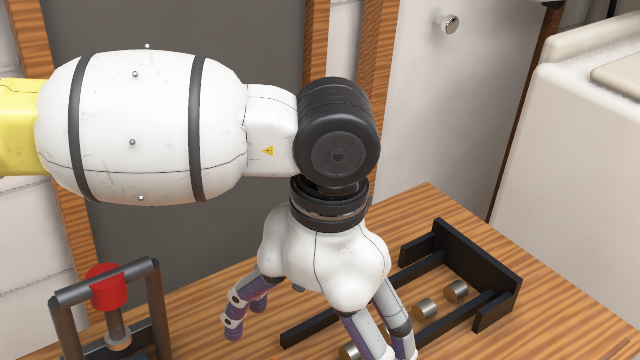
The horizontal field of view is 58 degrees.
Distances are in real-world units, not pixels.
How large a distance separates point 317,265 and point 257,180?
1026mm

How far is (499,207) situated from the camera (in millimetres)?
1703

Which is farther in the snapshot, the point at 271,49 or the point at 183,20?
the point at 271,49

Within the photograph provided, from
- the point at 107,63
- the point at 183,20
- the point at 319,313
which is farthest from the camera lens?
the point at 183,20

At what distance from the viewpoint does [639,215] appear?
1355 mm

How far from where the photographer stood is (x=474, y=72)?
1.87m

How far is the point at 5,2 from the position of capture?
1.01 m

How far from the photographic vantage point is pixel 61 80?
500 mm

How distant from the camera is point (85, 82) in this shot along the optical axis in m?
0.49

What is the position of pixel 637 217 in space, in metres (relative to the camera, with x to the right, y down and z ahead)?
(0.744, 0.088, 1.361)

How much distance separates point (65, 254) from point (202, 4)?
0.67 meters

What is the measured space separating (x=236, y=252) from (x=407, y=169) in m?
0.62

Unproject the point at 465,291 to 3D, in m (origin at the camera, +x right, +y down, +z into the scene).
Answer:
(0.260, 0.199, 1.038)

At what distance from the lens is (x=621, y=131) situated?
132.7 cm

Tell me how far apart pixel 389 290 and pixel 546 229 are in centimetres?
104.9

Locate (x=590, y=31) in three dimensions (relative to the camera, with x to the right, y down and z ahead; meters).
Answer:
(0.696, -0.382, 1.495)

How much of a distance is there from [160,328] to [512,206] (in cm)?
114.3

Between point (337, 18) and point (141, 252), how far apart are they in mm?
789

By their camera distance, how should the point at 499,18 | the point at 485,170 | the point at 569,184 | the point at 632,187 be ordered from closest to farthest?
the point at 632,187 < the point at 569,184 < the point at 499,18 < the point at 485,170

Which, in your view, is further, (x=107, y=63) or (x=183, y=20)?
(x=183, y=20)

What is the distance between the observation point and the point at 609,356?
38.20 inches

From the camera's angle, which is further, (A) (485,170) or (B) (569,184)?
(A) (485,170)

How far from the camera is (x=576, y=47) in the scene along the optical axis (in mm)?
1476
